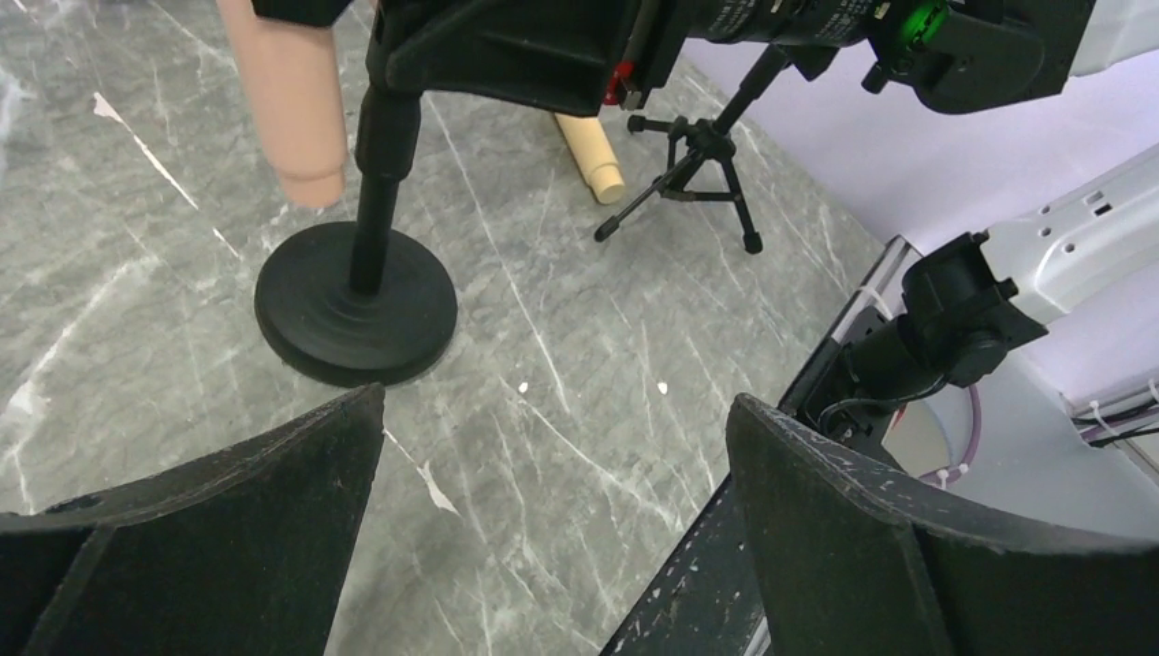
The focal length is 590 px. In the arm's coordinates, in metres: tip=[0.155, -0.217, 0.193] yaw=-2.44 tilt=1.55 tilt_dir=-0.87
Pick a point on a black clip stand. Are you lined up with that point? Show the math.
Black clip stand: pixel (705, 137)
Going straight down, the gripper lands at: (397, 579)
Gap right in the image ≈ 0.157 m
Gap up in the image ≈ 0.336 m
Image right, in the arm's axes = (cos(yaw), sin(yaw)) = (cos(-2.44), sin(-2.44)) = (-0.764, -0.645)
Image up, in the arm's axes = (-sin(yaw), cos(yaw)) = (0.645, -0.764)
Move = gap right · image right + gap up · image up = 0.157 · (-0.764, -0.645) + 0.336 · (0.645, -0.764) = (0.097, -0.358) m
Target = tip + move = (0.155, -0.217) + (0.097, -0.358) = (0.252, -0.575) m
Length of the move = √(0.097² + (-0.358)²) = 0.371 m
Lined up (within 0.02 m)? 0.371 ≥ 0.02, so no
